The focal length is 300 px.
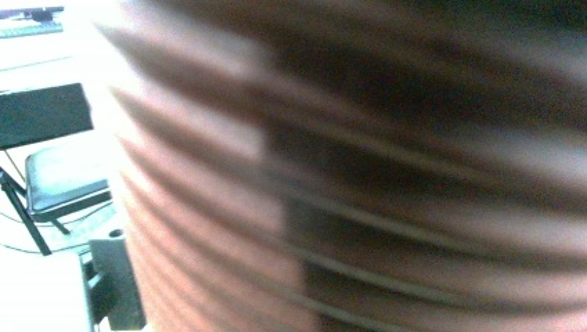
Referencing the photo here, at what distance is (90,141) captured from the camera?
3.752 feet

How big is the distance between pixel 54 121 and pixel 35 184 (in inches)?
11.36

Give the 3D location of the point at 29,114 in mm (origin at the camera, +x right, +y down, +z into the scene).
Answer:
(-661, -129, 749)

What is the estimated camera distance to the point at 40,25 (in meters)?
1.366

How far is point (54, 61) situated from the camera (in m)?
1.223

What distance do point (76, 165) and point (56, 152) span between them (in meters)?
0.133

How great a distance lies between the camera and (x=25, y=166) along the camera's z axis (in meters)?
1.015

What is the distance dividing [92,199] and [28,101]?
340 mm

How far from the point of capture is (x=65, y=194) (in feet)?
3.011

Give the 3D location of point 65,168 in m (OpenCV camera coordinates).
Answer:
(-0.771, 0.009, 1.012)

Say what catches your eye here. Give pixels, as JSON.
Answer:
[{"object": "blurred brown cups", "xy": [360, 172]}]

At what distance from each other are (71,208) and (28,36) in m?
0.835

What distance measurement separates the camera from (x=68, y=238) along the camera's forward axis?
4.251 ft

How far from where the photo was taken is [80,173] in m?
0.991

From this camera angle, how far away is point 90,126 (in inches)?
34.55
